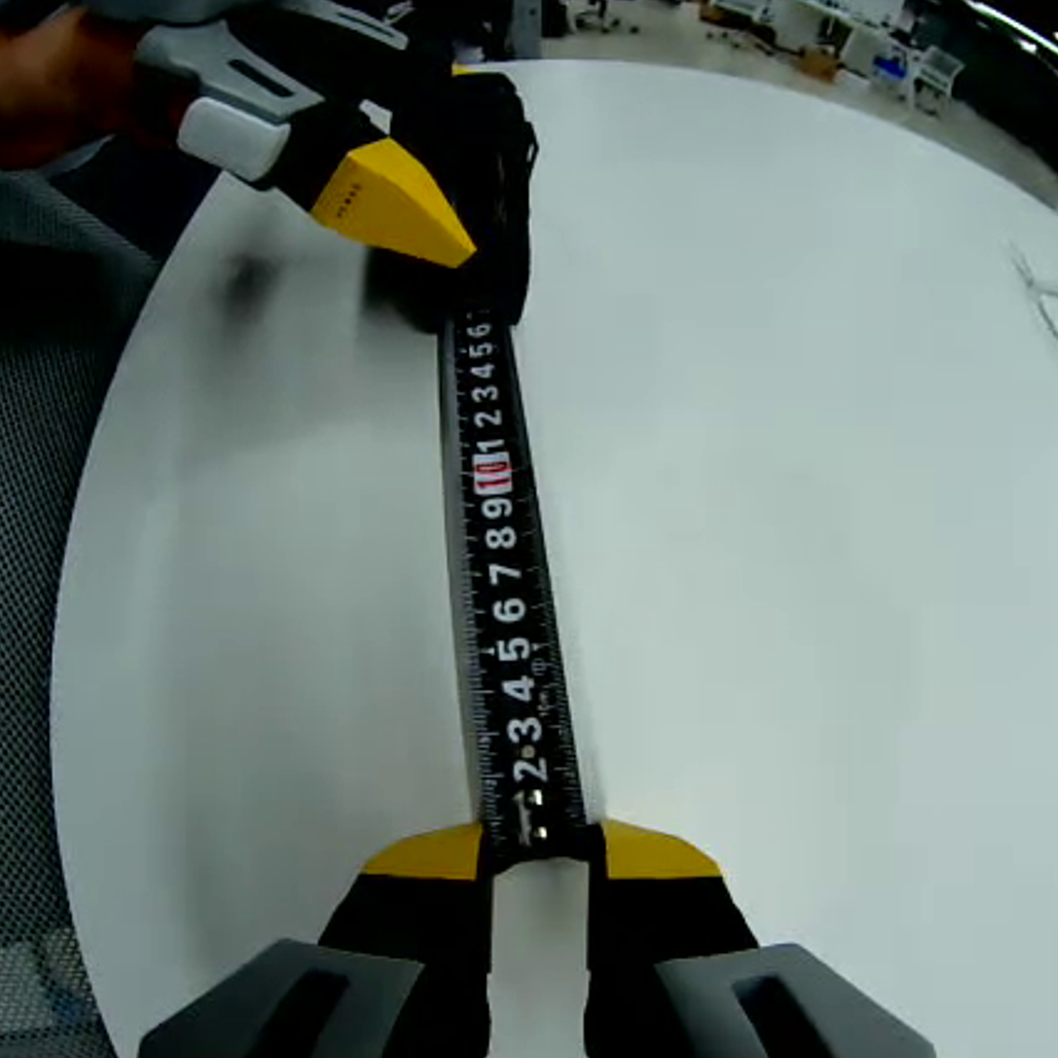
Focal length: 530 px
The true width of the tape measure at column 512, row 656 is 2.4 centimetres.
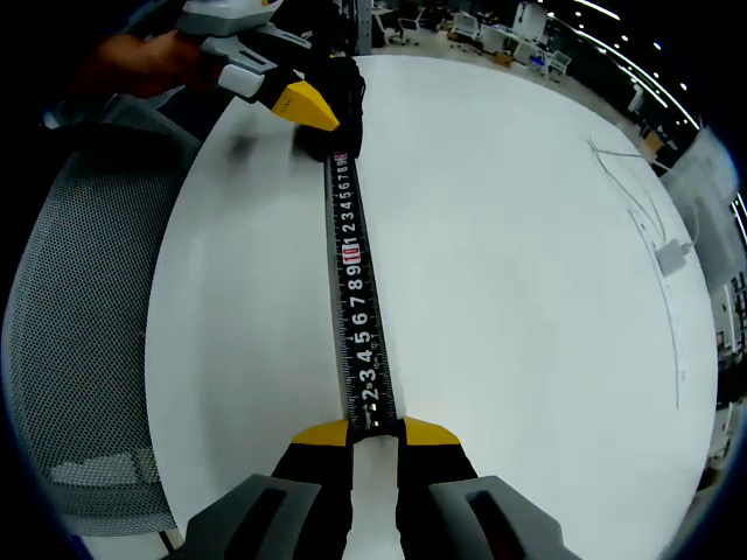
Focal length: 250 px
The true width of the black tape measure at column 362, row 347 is 2.4 centimetres.
